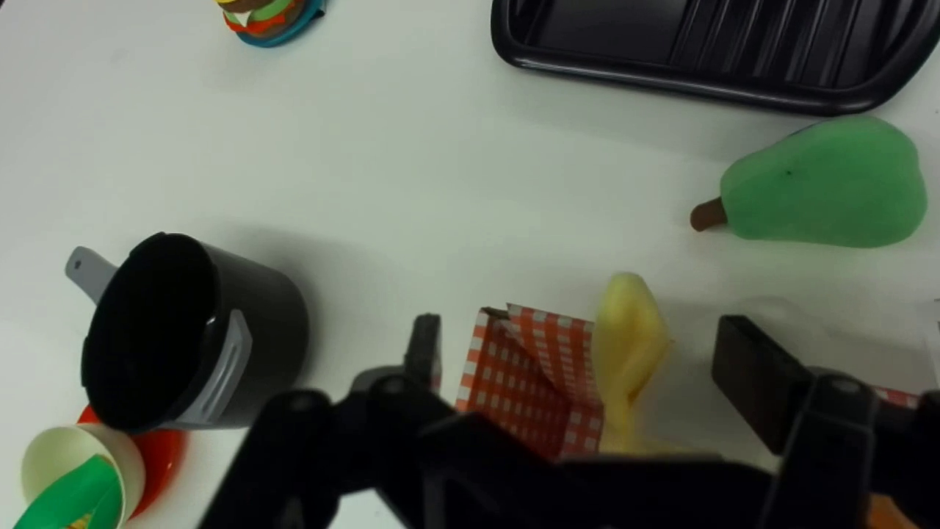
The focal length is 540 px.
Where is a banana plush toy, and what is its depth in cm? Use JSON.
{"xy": [628, 331], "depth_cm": 19.7}
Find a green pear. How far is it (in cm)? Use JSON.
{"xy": [826, 184], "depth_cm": 25.1}
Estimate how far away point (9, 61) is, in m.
0.601
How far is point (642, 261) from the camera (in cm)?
31.8
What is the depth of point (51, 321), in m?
0.460
